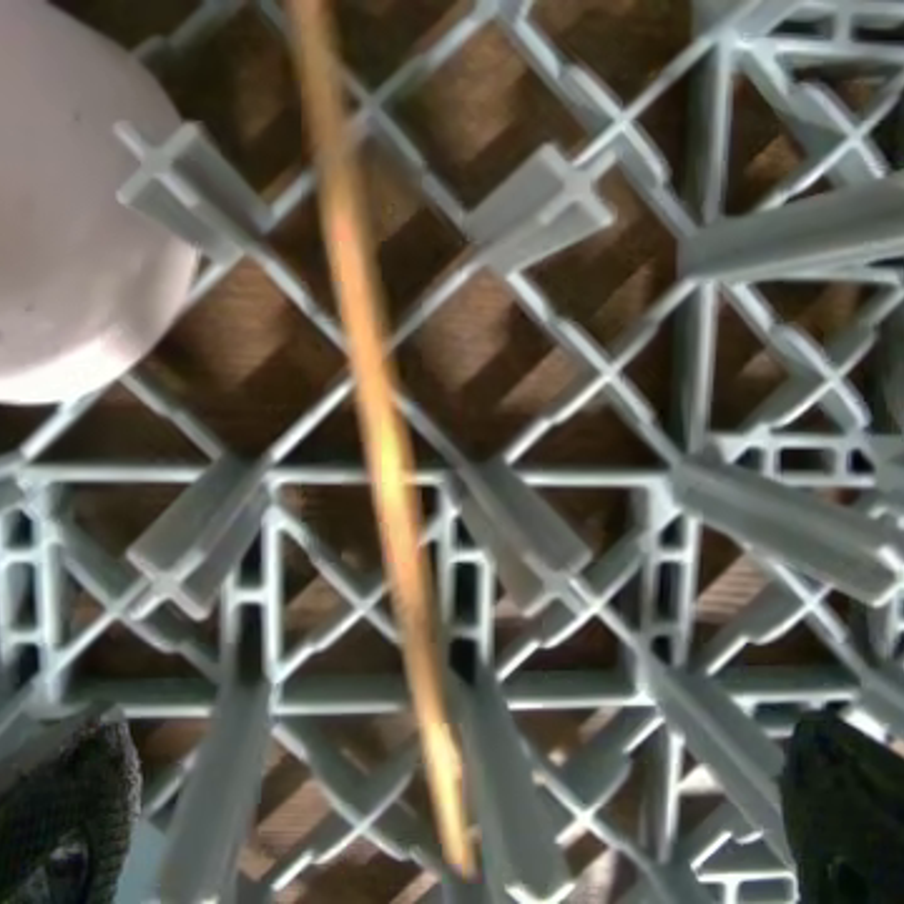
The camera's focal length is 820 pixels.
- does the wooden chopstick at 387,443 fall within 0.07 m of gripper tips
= no
